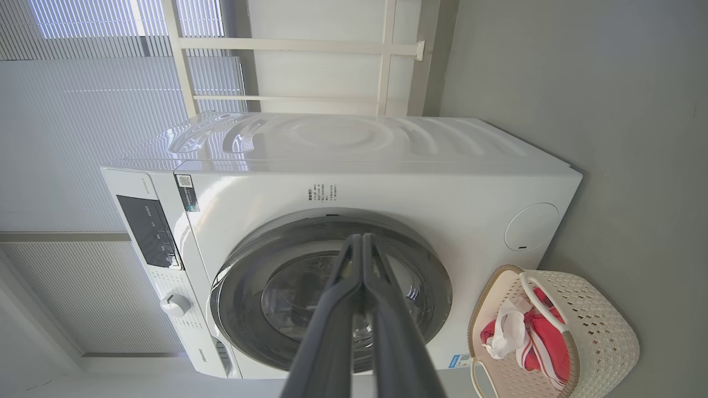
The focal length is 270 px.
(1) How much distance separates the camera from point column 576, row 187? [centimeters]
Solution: Depth: 45 cm.
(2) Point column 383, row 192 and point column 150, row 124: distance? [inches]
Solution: 48 in
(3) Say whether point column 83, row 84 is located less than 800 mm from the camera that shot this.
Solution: no
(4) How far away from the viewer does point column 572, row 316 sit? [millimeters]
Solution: Point column 572, row 316 sits about 352 mm away.
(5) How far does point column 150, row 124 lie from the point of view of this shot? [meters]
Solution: Roughly 1.16 m from the viewpoint.
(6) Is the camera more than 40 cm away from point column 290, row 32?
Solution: yes
